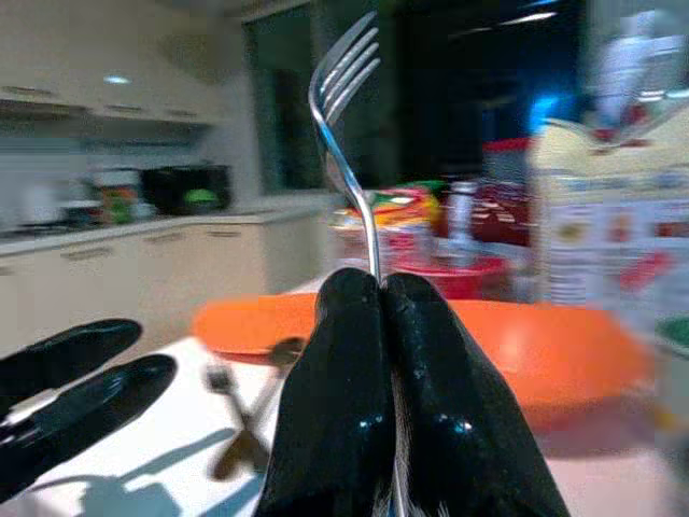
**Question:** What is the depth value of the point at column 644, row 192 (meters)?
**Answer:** 0.370 m

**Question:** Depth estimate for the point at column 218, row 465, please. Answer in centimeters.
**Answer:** 29.4 cm

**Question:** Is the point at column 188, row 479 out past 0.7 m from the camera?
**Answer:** nope

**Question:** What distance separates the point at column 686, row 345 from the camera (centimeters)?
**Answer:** 26.0 cm

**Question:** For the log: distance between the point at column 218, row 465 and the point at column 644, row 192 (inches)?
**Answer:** 15.8 in

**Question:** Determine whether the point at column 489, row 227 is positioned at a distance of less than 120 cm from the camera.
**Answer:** yep

